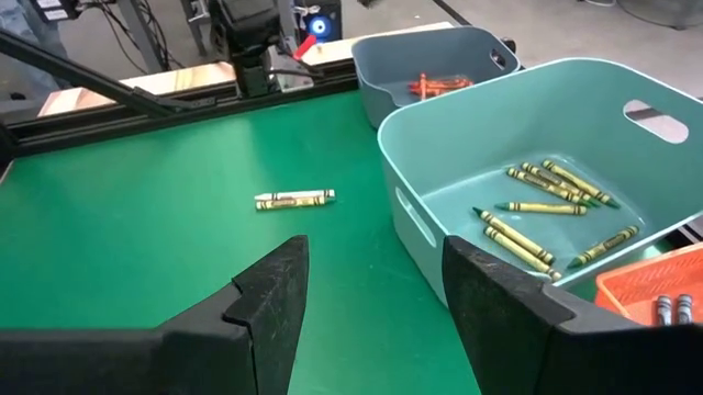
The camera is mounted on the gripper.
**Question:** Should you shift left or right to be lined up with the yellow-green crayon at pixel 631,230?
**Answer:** right

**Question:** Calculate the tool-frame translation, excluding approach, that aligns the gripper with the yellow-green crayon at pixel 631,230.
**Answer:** right by 26.9 centimetres / down by 10.2 centimetres

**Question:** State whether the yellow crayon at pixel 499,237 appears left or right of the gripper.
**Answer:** right

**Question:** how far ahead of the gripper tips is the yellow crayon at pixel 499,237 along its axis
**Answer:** 22.1 centimetres

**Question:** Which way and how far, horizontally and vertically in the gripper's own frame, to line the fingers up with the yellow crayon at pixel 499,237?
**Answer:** right by 13.8 centimetres / down by 10.9 centimetres

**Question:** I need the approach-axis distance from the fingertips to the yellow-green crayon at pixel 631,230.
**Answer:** 22.1 centimetres

